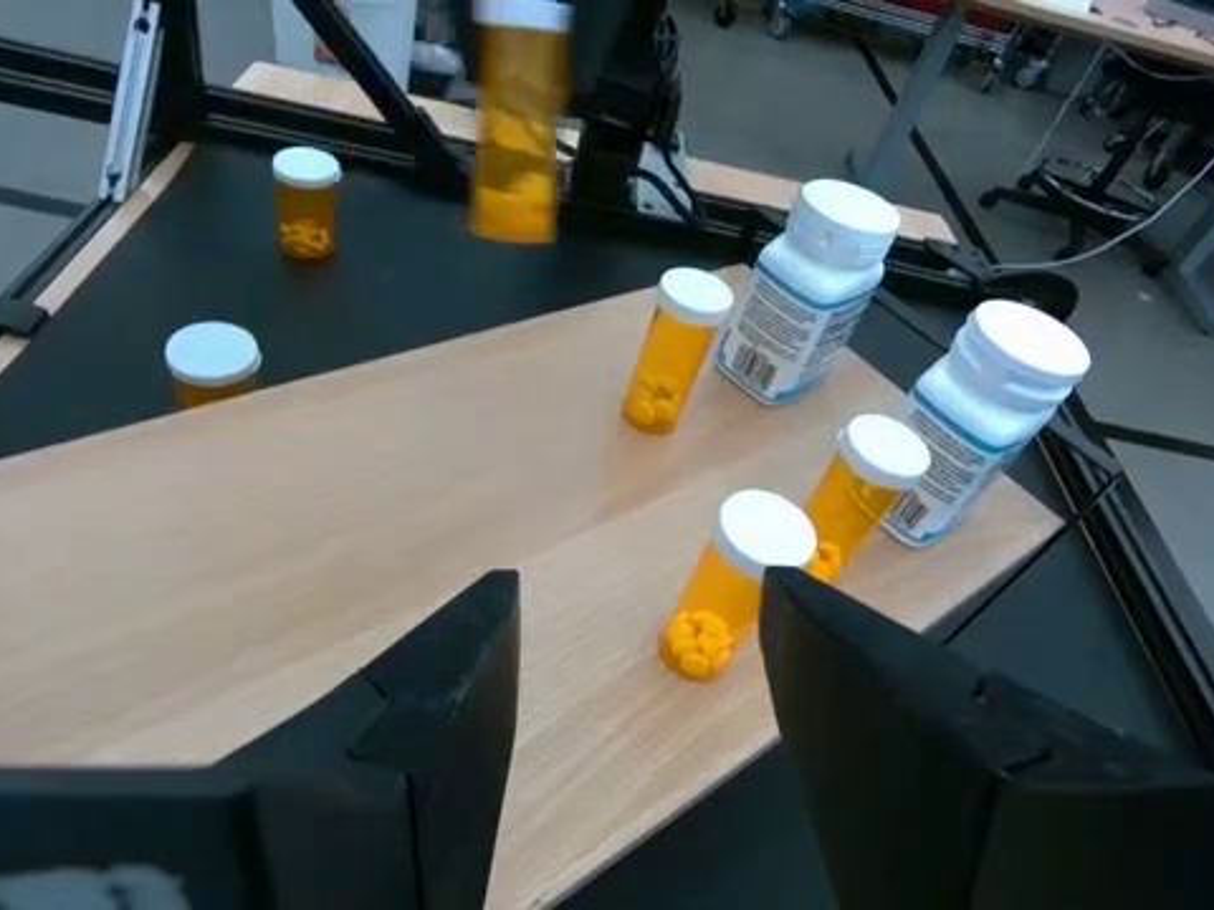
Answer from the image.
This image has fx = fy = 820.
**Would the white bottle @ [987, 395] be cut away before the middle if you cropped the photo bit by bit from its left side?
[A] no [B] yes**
A

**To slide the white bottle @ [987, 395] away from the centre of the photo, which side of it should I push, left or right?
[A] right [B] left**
B

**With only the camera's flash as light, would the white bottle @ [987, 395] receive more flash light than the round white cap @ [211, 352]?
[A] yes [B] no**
A

